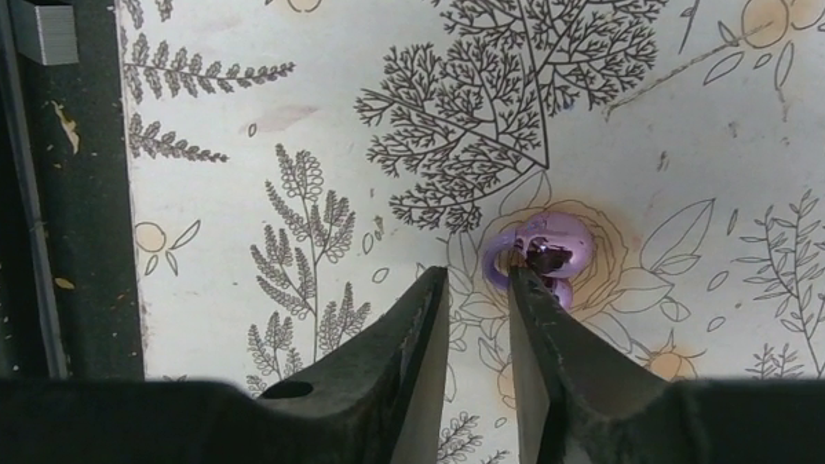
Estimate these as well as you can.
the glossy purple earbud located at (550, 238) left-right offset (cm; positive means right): 2
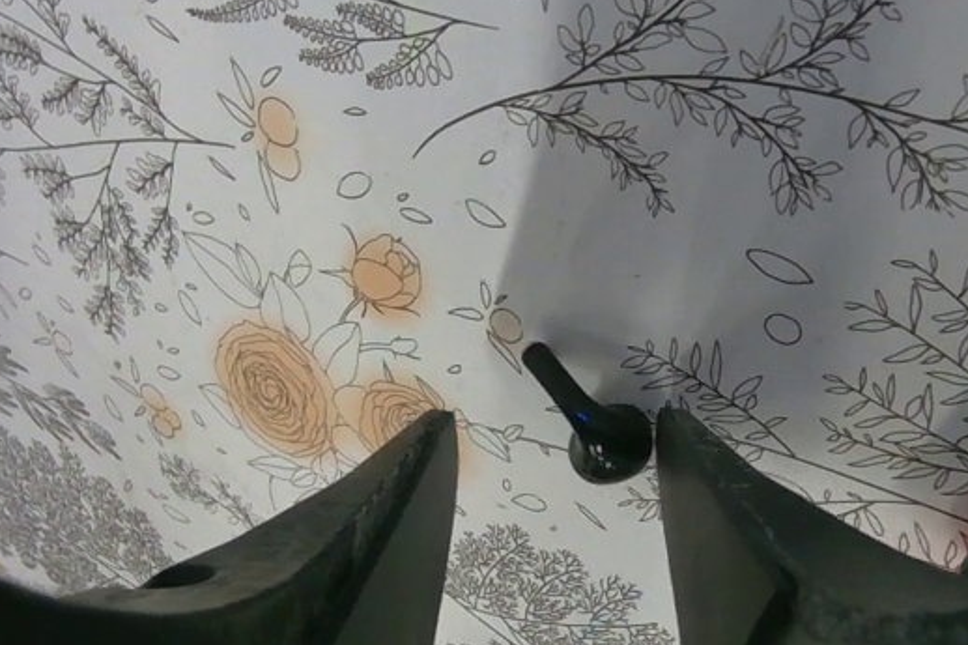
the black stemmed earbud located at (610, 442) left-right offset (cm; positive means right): 1
